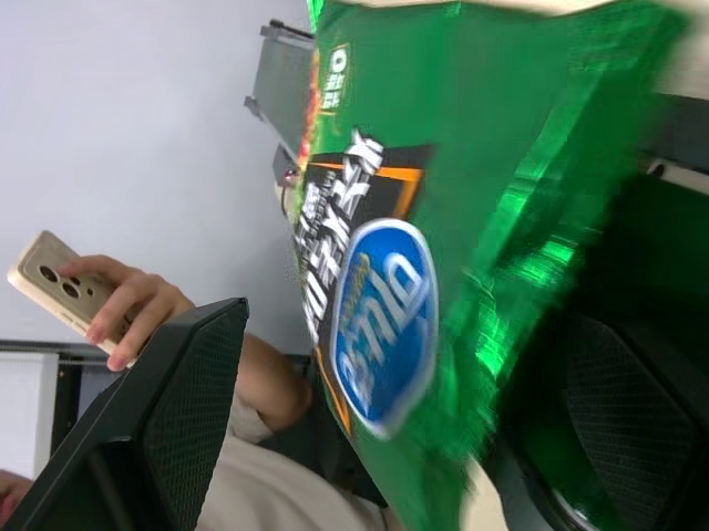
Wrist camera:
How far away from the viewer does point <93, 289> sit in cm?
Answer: 35.2 centimeters
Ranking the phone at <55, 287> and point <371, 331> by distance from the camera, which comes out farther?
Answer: the phone at <55, 287>
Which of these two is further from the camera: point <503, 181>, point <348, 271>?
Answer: point <348, 271>
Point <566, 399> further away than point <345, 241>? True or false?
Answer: false
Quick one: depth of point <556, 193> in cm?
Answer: 6.6 centimeters
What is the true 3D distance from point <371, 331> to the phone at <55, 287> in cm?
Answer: 30.8 centimeters
